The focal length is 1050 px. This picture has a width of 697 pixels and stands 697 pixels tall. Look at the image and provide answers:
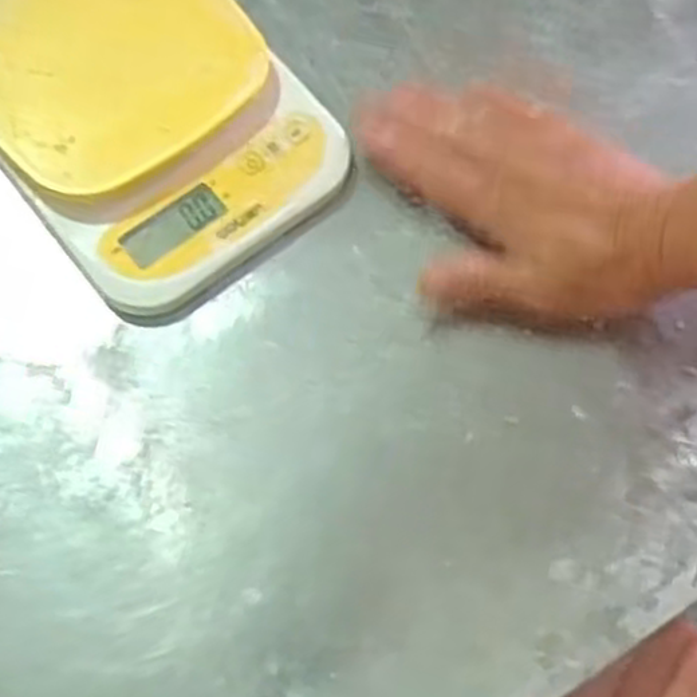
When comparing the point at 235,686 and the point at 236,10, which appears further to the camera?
the point at 236,10

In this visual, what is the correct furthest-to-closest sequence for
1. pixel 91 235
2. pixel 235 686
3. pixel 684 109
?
pixel 684 109
pixel 91 235
pixel 235 686

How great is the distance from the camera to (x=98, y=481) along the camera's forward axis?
0.472 metres

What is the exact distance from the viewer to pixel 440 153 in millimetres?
518

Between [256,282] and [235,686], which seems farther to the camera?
[256,282]

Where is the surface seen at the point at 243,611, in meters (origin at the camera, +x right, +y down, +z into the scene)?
(-0.046, 0.114, 0.461)

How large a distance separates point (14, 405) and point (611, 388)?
282 millimetres

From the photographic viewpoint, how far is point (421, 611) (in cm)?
46.6

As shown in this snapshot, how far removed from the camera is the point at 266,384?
0.492 m

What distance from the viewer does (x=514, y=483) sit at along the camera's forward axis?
48.7cm

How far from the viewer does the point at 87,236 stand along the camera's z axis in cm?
50.2

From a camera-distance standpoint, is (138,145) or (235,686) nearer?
(235,686)

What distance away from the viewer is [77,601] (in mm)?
457

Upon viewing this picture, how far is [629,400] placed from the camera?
50.3 cm

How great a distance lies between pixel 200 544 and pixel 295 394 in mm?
81

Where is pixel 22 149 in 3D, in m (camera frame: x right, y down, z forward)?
(-0.161, -0.098, 0.507)

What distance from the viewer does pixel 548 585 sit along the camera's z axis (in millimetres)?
470

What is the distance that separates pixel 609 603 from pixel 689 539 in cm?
4.9

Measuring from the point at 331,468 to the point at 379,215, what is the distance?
0.446ft

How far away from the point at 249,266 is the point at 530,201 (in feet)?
0.458

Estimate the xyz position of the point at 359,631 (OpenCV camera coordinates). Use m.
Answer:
(0.005, 0.123, 0.463)

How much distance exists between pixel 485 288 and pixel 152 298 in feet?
0.516

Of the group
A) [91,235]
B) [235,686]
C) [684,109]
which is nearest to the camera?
[235,686]
